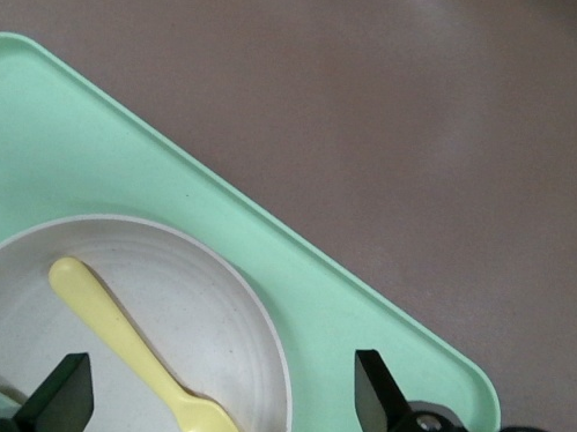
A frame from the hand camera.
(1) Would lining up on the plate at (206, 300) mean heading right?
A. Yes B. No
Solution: B
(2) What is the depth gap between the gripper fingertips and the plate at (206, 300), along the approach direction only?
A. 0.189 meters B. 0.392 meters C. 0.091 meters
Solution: C
